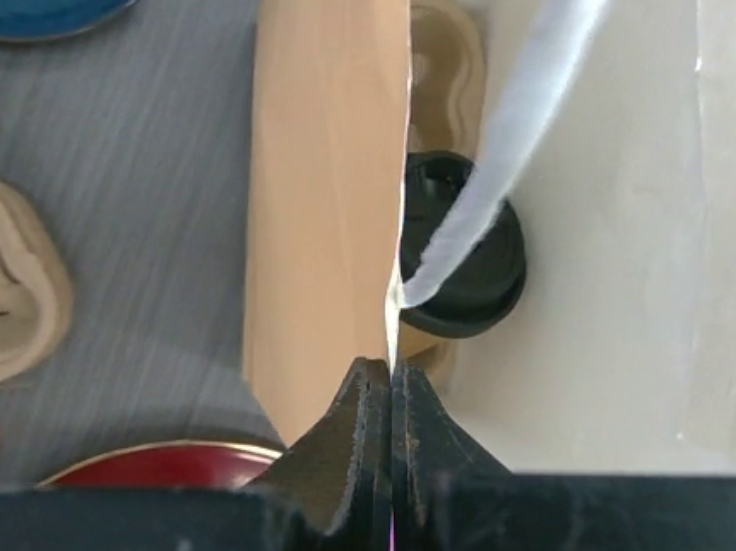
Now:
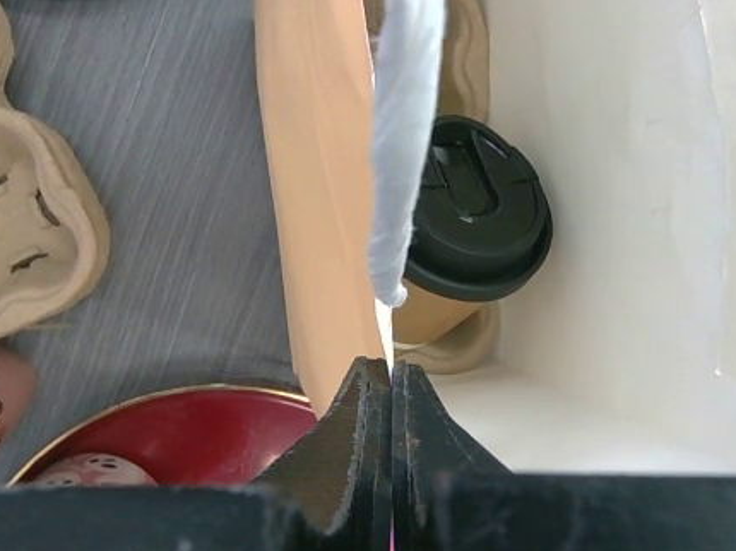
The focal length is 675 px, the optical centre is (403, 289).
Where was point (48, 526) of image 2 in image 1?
on the gripper
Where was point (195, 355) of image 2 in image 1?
[160, 409]
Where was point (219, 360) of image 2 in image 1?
[185, 413]
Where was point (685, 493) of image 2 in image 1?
on the gripper
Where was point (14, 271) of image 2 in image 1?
out of view
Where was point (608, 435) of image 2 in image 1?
hidden
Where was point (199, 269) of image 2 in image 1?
[164, 323]
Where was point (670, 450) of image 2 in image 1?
hidden
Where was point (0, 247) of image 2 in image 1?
out of view
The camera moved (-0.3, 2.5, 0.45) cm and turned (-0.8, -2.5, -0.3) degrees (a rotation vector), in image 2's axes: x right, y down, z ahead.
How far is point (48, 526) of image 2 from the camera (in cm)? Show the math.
Match in image 1: it moves with the camera, so can't triangulate
Depth by eye: about 3.3 cm
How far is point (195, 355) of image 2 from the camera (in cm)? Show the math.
Match in image 1: (160, 409)
Lens distortion: small
Without the rotation = (160, 409) rotated by (0.8, 2.5, 0.3) degrees = (193, 396)
Shift in y = 396 - 355 = 41 px
Pixels from centre = 396 - 289 = 107 px
Depth = (focal length * move down - pixels from centre * move ahead) / shift = (675 * 2.5 - 107 * 0.45) / 41 = (1687.5 - 48.15) / 41 = 1639.35 / 41 = 40.0 cm
